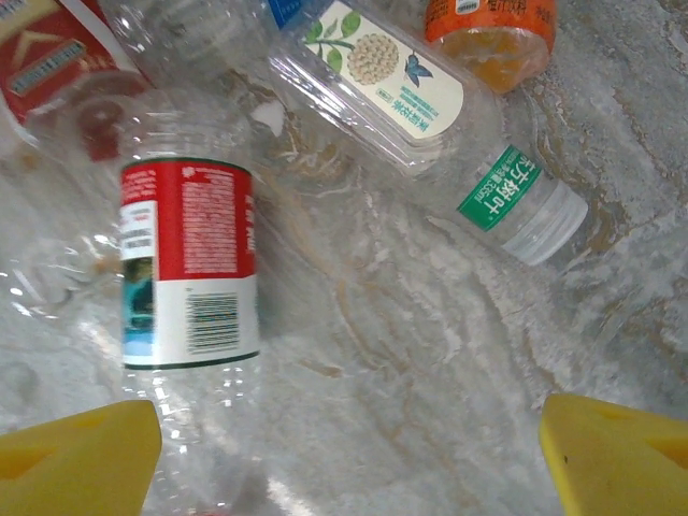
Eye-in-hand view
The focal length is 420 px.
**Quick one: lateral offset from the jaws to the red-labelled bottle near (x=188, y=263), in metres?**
My estimate is 0.07 m left.

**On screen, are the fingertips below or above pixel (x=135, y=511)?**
The fingertips appear above pixel (x=135, y=511) in the picture.

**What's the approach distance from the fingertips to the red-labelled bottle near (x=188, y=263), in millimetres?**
Approximately 92 mm.

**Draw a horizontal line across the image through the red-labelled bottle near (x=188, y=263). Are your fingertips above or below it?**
The fingertips appear below the red-labelled bottle near (x=188, y=263) in the image.

